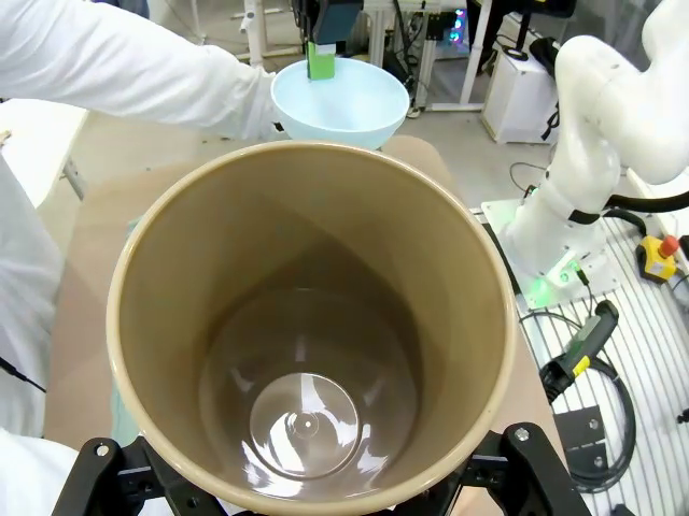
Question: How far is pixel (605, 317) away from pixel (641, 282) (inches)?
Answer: about 8.5 inches

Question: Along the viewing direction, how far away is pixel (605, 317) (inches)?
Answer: about 21.5 inches

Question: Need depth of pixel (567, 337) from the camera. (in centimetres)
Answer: about 58.4 centimetres

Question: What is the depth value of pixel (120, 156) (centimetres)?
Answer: about 191.8 centimetres

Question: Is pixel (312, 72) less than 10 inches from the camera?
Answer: no

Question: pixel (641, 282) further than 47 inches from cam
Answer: no

